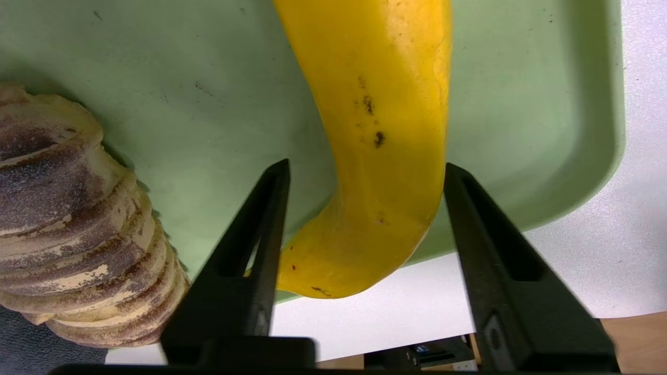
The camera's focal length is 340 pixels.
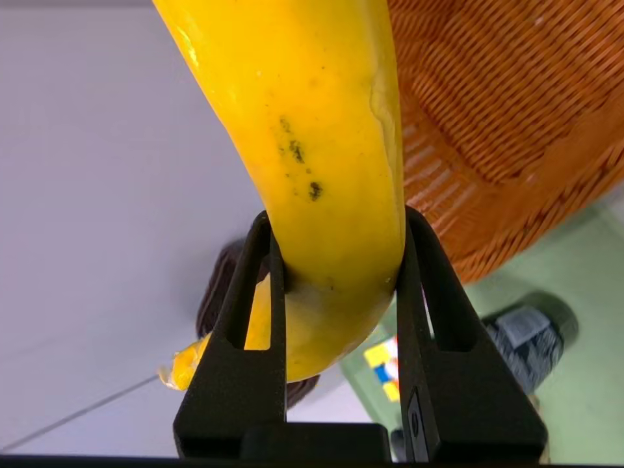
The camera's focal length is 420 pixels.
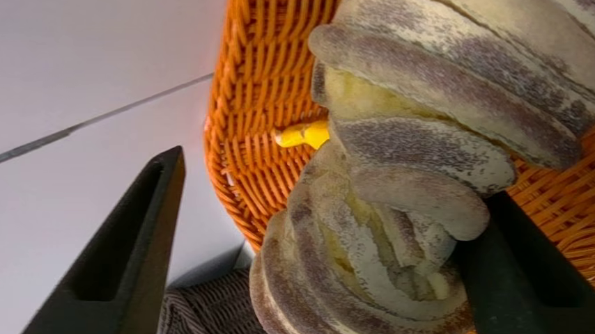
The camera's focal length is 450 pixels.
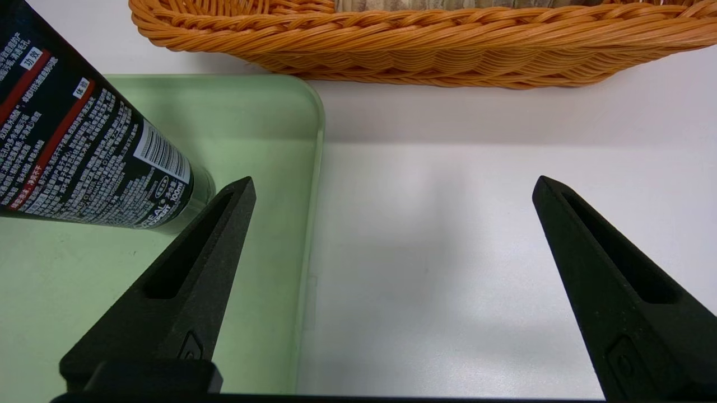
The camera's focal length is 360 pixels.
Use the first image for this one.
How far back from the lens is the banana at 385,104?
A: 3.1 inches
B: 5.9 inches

A: 3.1 inches

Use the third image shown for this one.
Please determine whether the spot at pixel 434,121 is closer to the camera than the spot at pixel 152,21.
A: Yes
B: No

A: Yes

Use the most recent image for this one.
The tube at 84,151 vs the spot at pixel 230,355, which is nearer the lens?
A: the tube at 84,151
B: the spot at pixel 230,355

A: the tube at 84,151

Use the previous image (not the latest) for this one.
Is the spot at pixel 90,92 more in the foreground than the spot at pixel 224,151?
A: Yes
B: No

A: Yes

